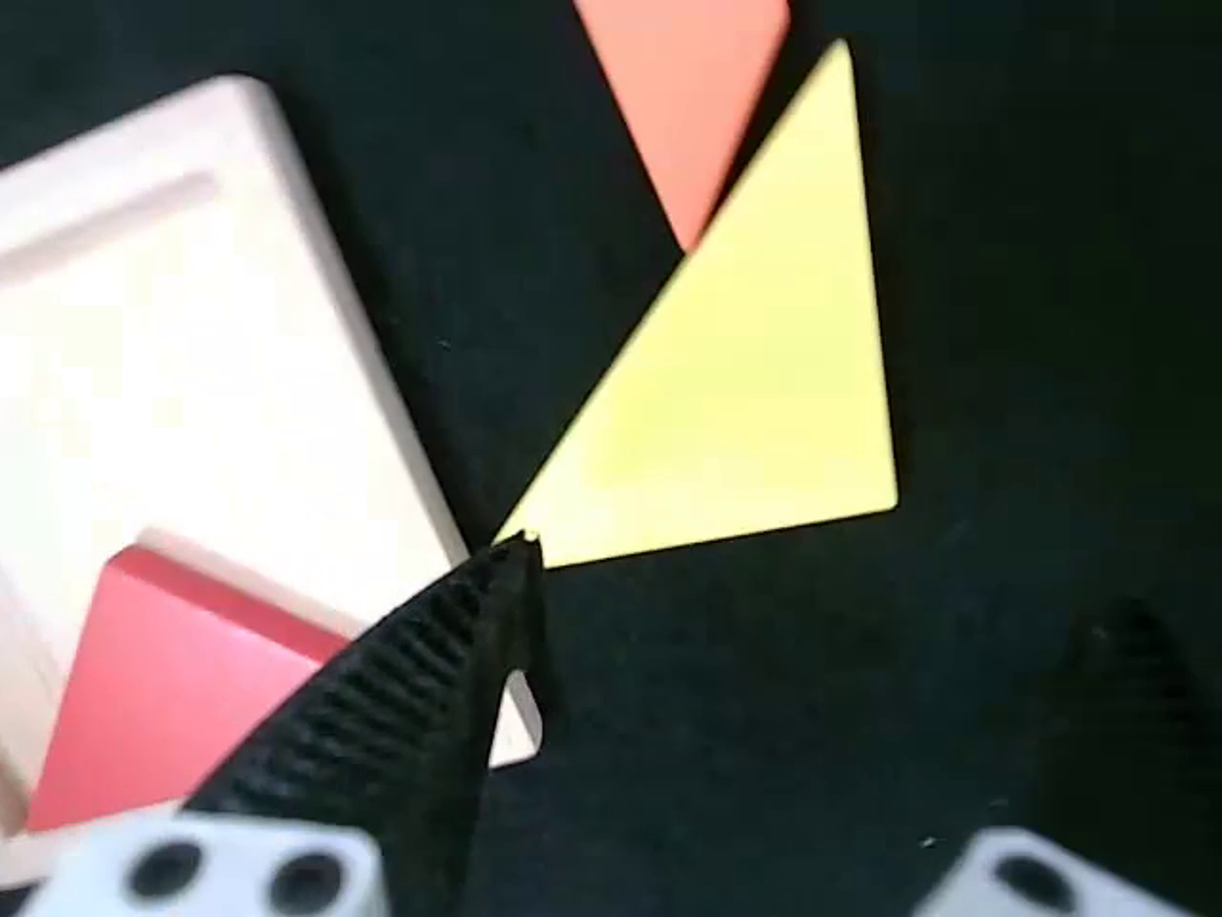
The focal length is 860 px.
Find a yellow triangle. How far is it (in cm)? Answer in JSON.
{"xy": [755, 381], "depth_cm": 13.5}
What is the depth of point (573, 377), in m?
0.14
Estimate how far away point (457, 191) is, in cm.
13.5
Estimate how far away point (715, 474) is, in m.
0.14
